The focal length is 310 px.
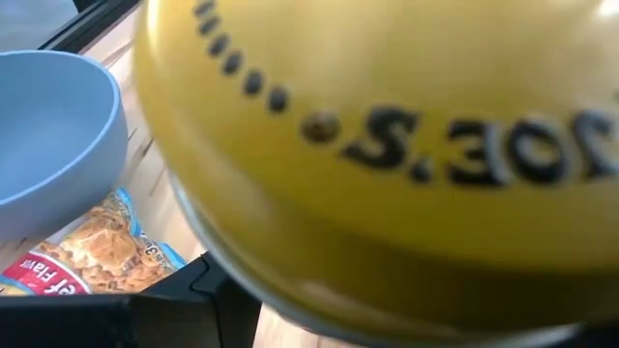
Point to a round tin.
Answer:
(388, 145)

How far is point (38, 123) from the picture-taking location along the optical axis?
257 millimetres

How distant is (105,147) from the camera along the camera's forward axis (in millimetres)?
197

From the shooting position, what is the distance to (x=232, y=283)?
0.211ft

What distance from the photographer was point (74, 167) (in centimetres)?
17.8

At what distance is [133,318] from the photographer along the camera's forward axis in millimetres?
35

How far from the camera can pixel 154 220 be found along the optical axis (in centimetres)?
23.6

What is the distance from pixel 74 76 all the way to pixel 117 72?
0.111m

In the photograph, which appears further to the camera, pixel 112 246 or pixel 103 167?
pixel 103 167

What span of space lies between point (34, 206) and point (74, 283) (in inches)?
2.05

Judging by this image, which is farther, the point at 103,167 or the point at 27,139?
the point at 27,139

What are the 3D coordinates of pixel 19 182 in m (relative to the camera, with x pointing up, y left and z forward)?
(-0.004, 0.223, 0.238)

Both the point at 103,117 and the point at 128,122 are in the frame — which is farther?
the point at 128,122

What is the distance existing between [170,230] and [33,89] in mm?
160

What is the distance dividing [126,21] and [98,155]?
306 mm

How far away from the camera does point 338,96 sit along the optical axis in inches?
1.70

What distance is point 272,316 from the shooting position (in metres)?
0.202

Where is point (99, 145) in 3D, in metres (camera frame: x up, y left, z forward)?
(0.019, 0.129, 0.189)
